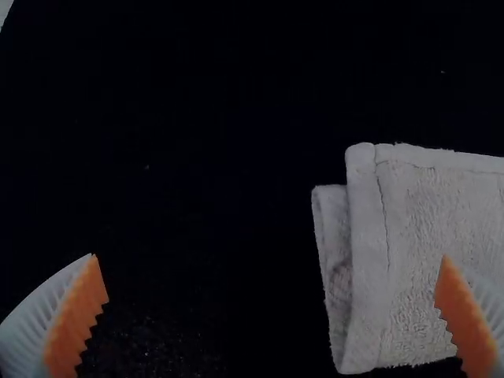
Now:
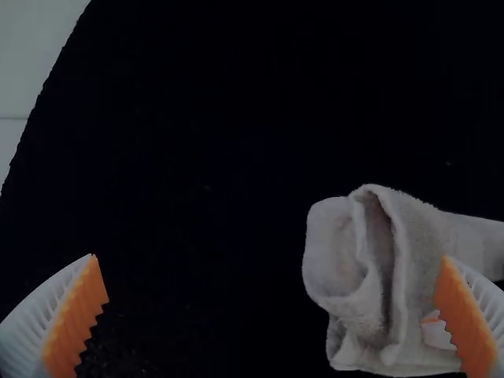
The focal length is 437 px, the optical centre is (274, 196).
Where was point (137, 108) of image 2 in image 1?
[63, 98]
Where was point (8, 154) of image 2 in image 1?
out of view
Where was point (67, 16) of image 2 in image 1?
out of view
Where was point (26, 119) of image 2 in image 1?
out of view
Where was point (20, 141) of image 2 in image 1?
out of view
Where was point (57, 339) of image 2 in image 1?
on the gripper
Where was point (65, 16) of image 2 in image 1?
out of view
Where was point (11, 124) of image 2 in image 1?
out of view
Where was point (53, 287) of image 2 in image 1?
on the gripper
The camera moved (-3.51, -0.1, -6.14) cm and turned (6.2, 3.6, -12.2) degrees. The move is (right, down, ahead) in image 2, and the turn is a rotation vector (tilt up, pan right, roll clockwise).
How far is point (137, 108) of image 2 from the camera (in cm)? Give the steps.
Same point in image 1: (63, 98)
Lens distortion: too large to triangulate
Estimated depth ≈ 29.7 cm
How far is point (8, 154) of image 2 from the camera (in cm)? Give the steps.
Same point in image 1: out of view, so can't triangulate
Estimated depth ≈ 27.5 cm
